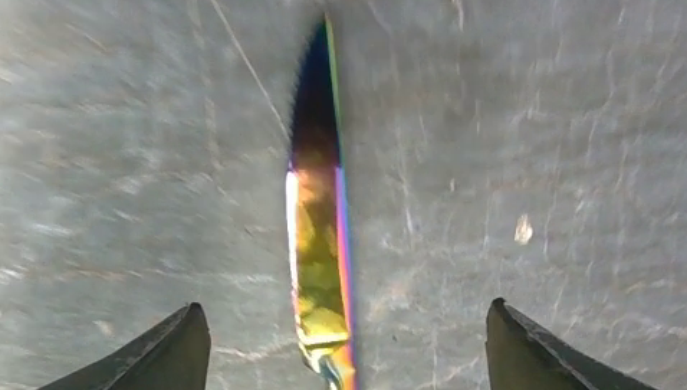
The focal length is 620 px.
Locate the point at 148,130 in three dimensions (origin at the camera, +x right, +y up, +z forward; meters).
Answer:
(-0.055, 0.018, 0.179)

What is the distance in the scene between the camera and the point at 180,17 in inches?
6.61

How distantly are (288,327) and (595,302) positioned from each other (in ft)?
0.382

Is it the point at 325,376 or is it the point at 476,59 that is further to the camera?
the point at 325,376

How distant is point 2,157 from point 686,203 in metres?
0.222

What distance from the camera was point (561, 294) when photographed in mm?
227

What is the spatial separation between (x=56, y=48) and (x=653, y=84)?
0.175 m

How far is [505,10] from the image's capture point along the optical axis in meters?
0.180

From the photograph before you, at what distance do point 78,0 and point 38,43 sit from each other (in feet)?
0.052

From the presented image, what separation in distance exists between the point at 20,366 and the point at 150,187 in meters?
0.080

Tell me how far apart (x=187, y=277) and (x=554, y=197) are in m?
0.124

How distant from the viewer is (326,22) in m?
0.174

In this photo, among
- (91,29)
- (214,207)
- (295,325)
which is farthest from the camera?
(295,325)

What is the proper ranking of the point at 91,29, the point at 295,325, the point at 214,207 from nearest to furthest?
the point at 91,29 → the point at 214,207 → the point at 295,325

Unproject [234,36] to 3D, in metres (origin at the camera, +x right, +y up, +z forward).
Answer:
(-0.029, 0.042, 0.172)

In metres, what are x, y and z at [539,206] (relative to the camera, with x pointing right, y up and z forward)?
(0.066, -0.004, 0.209)

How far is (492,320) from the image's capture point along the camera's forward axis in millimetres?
141

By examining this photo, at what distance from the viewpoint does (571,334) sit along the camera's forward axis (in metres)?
0.237

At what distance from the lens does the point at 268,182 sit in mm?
190

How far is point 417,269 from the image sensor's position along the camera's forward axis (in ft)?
0.697

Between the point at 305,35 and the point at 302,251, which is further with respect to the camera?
the point at 302,251

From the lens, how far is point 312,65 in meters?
0.177

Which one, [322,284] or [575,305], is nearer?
[322,284]
